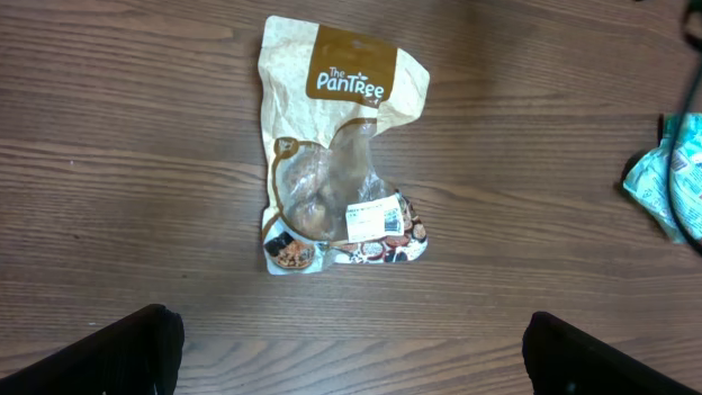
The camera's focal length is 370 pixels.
### How far back from pixel column 135, row 231 is pixel column 514, row 63 along the optical axis (centimeters)? Just the number.
9.8

### How far back from pixel column 403, row 177 is pixel column 687, row 361 along the optical axis (centimeters)? Just the number.
9.6

### How far back from pixel column 14, row 360 is pixel column 578, row 209 along the optical axis (centimeters)? Just the number.
14.1

### Pixel column 666, row 133 is how far from the camera (centimeters)? Just the number.
45.7

### Estimate the distance that separates pixel column 578, row 209 and pixel column 666, row 133. I need it in centimeters. Just the number.
16.3

